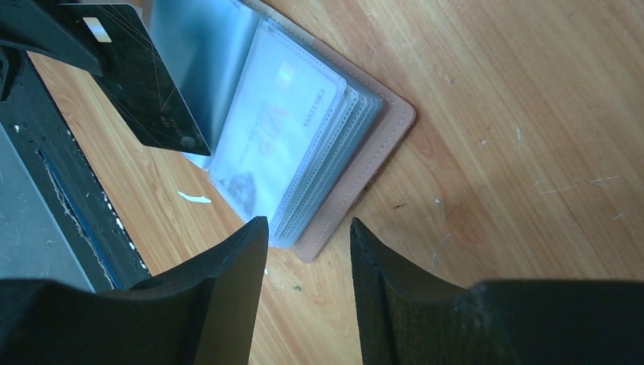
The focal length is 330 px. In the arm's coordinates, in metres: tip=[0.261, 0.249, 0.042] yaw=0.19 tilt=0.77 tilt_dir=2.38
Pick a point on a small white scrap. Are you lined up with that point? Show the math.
Small white scrap: pixel (197, 199)
Where the gripper would land, going straight down: (328, 209)
Gap right in the image ≈ -0.105 m
Gap up in the image ≈ -0.013 m (as if seen from straight overhead; perspective puts the point's pixel above the landing spot)
Image right, in the arm's axes = (cos(yaw), sin(yaw)) = (cos(0.19), sin(0.19)) = (0.982, 0.189)
Image up, in the arm's axes = (-sin(yaw), cos(yaw)) = (-0.189, 0.982)
Move = gap right · image right + gap up · image up = -0.105 · (0.982, 0.189) + (-0.013) · (-0.189, 0.982) = (-0.101, -0.033) m
Goal = tip + move = (0.261, 0.249) + (-0.101, -0.033) = (0.160, 0.216) m
Length of the move = √((-0.101)² + (-0.033)²) = 0.106 m
Lined up (within 0.02 m)? 0.106 ≥ 0.02, so no
